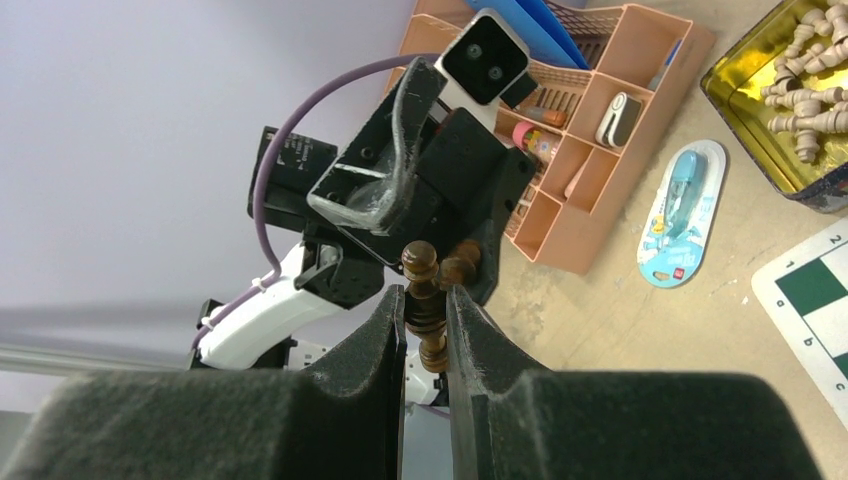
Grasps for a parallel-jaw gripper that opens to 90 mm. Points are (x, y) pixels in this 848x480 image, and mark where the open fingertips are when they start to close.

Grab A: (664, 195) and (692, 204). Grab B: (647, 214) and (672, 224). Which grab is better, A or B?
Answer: A

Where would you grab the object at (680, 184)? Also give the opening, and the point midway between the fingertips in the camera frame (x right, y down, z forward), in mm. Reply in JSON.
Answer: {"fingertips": [[660, 190], [697, 199]], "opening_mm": 52, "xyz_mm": [279, -59, 488]}

